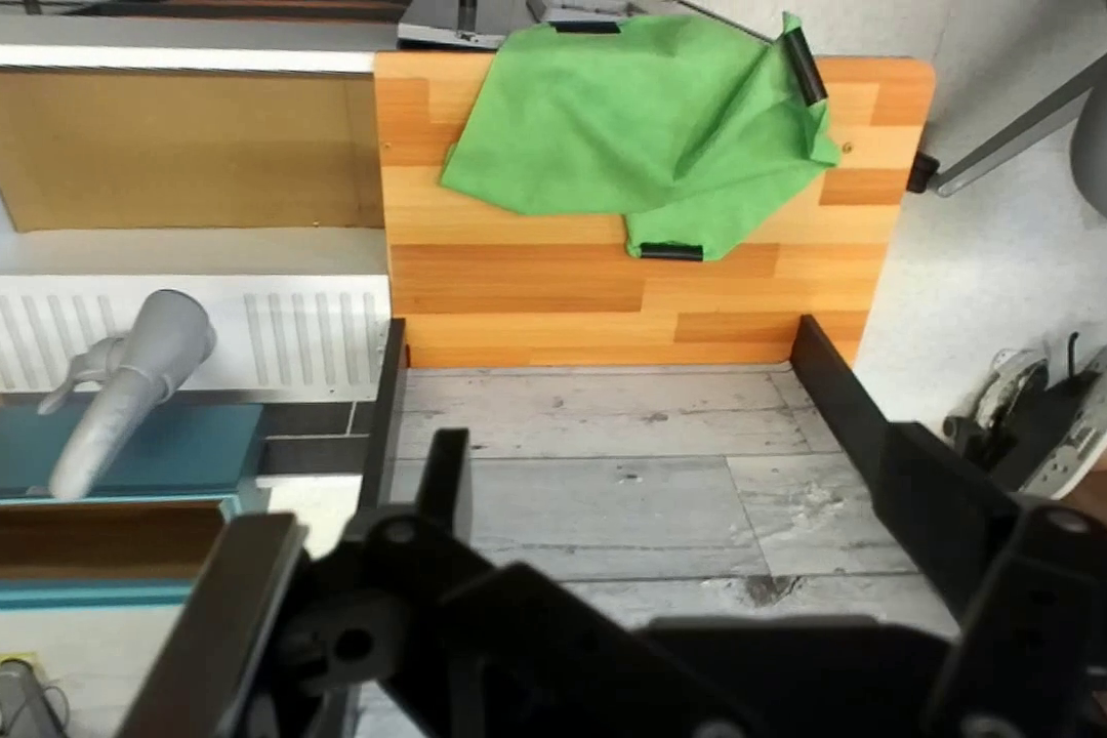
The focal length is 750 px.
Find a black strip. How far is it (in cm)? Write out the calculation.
Position in the image: (680, 252)
Opposite edges: (639, 249), (702, 253)
Size in pixels = √((702 − 639)² + (253 − 249)²) = 63 px
Physical size ≈ 5.0 cm
Depth = focal length × physical size ÷ size in pixels = 750 × 5.0 ÷ 63 = 59.5 cm
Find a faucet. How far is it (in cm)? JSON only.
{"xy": [142, 362], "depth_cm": 52.6}
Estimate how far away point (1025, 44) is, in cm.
103.8
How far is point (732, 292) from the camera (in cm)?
61.7
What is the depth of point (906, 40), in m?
1.03
